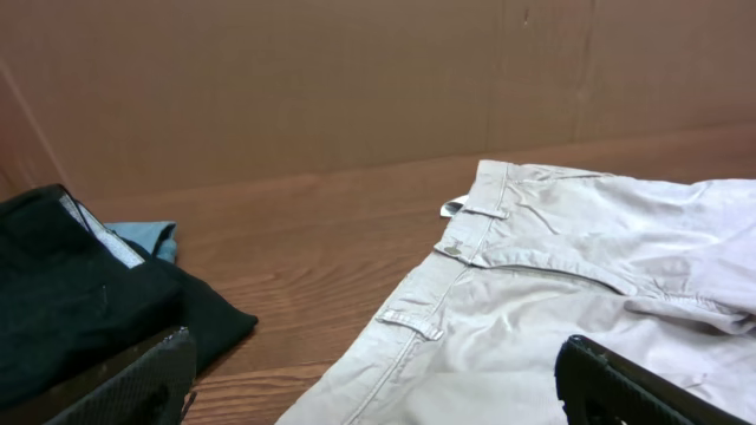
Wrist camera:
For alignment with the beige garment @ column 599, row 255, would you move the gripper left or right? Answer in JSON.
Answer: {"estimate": "right"}
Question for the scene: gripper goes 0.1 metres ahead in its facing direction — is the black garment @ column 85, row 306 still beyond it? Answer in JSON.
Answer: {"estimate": true}
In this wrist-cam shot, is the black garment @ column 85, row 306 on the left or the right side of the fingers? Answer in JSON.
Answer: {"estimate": "left"}
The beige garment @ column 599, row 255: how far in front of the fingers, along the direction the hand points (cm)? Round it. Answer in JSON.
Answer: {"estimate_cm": 22}
